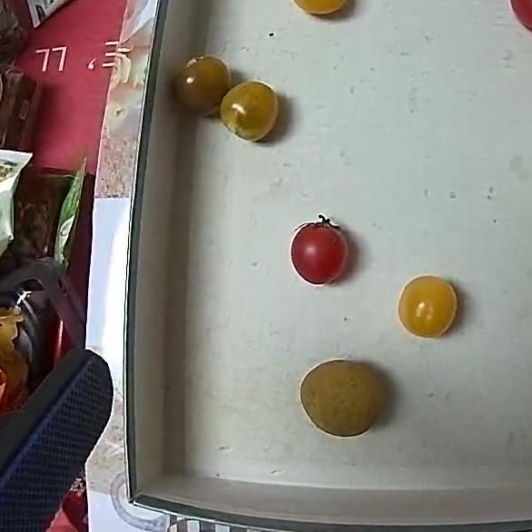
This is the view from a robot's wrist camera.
(1) To land on the white tray @ (421, 124), should the yellow cherry tomato @ (426, 300) move up or down on screen?
Solution: up
(2) Horizontally speaking, does the white tray @ (421, 124) need to move left or right to be in the middle of the image?
Solution: left
(3) Is the yellow cherry tomato @ (426, 300) narrow enough for fingers limited to a 4.3cm opening? (Y/N)
Solution: Y
